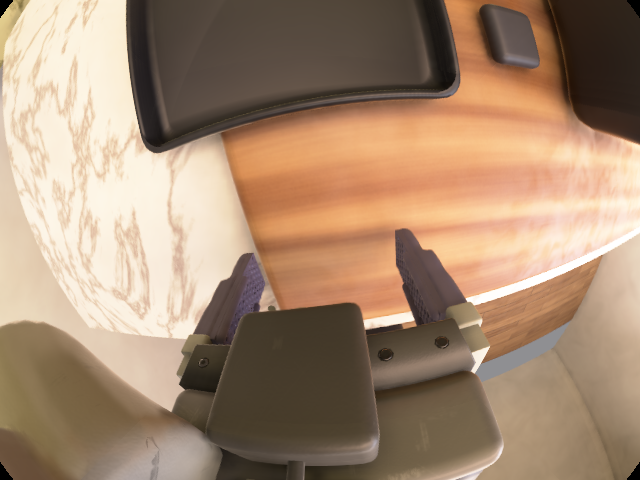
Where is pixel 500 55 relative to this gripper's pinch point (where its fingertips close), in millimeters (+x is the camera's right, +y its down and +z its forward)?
(119, -139, -68)

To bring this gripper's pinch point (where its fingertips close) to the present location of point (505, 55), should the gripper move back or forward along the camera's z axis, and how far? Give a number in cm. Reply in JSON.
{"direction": "back", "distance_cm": 7.0}

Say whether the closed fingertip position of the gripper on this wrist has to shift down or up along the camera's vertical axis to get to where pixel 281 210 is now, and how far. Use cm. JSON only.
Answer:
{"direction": "up", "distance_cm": 3.4}

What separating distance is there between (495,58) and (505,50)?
11mm

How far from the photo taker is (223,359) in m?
0.07

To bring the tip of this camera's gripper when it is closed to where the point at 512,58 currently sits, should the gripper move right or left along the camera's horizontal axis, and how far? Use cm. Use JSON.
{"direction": "right", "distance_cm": 12.9}

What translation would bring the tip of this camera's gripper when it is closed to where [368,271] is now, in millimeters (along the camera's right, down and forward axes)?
(36, 13, 32)

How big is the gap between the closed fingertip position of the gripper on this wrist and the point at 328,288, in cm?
5.1

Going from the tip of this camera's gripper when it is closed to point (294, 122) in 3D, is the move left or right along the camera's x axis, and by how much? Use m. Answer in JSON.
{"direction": "left", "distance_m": 0.020}

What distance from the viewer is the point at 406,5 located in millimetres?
88

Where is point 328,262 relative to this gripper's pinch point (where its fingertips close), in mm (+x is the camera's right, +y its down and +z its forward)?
(3, 5, 29)

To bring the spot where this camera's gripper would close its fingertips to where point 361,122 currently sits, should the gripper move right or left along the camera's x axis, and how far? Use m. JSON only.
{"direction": "right", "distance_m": 0.022}

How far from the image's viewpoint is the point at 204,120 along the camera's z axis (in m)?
0.13

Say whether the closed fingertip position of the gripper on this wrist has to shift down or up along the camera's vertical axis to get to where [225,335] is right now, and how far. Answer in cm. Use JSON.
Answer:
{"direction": "down", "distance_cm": 3.1}

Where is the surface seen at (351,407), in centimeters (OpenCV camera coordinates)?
(0.5, 2.7, 3.1)

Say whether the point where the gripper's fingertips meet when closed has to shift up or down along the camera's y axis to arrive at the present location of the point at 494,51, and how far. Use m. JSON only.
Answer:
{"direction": "up", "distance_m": 0.143}

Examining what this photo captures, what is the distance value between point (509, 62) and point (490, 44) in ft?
0.06

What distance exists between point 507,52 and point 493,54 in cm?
1.2

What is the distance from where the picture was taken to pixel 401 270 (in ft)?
0.46

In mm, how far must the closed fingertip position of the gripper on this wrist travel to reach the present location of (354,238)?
32
